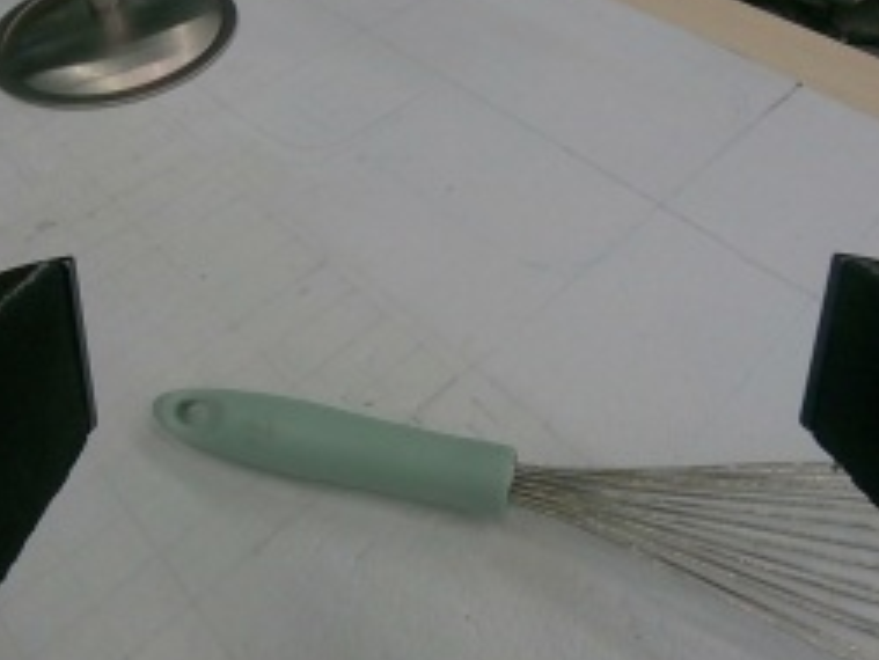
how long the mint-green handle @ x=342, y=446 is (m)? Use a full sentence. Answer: Measured along its longest side, the mint-green handle @ x=342, y=446 is about 0.122 meters.
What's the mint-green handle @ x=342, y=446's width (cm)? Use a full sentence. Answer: Side to side, the width of the mint-green handle @ x=342, y=446 is about 2.5 centimeters.
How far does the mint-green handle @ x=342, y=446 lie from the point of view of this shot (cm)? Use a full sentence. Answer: From where the picture was taken, the mint-green handle @ x=342, y=446 is about 24.4 centimeters away.
